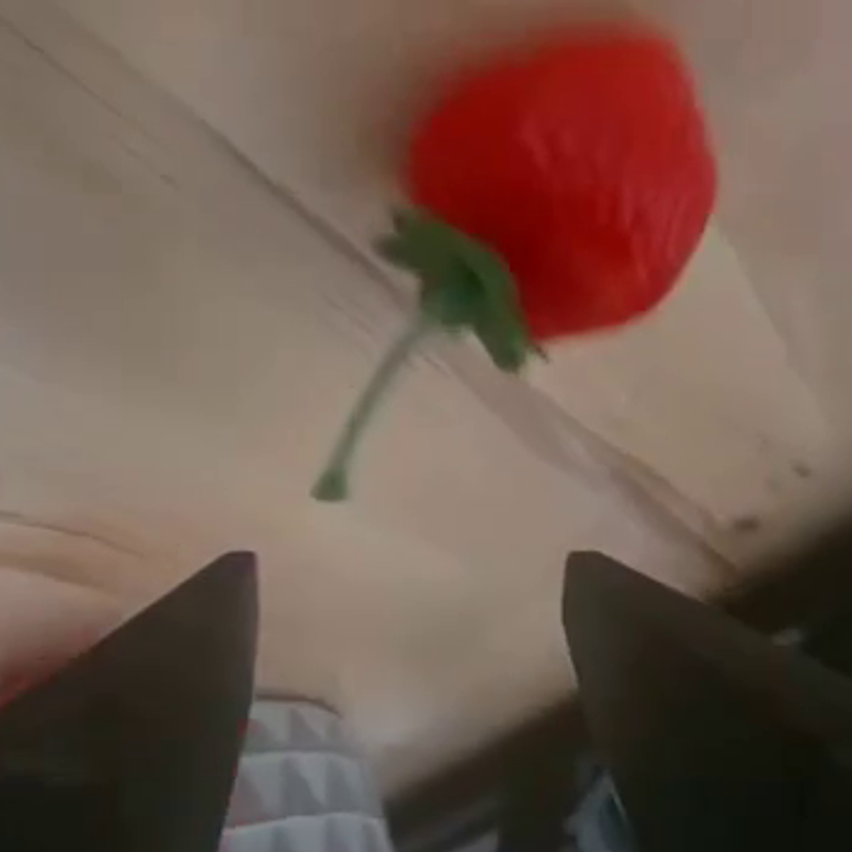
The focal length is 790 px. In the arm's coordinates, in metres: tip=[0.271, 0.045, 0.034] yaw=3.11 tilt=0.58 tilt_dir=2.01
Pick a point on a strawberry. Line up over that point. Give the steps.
Strawberry: at (559, 178)
Spot straight below the gripper: (330, 345)
Offset right in the image ≈ 0.016 m
Offset up in the image ≈ 0.049 m
Image right, in the arm's axes = (cos(yaw), sin(yaw)) = (cos(3.11), sin(3.11)) = (-1.000, 0.032)
Image up, in the arm's axes = (-sin(yaw), cos(yaw)) = (-0.032, -1.000)
Move = offset right × image right + offset up × image up = 0.016 × (-1.000, 0.032) + 0.049 × (-0.032, -1.000) = (-0.018, -0.048) m
New position = tip + move = (0.271, 0.045) + (-0.018, -0.048) = (0.253, -0.003) m
Length of the move = √((-0.018)² + (-0.048)²) = 0.051 m
Lined up before the move (within 0.02 m)? 0.051 ≥ 0.02, so no
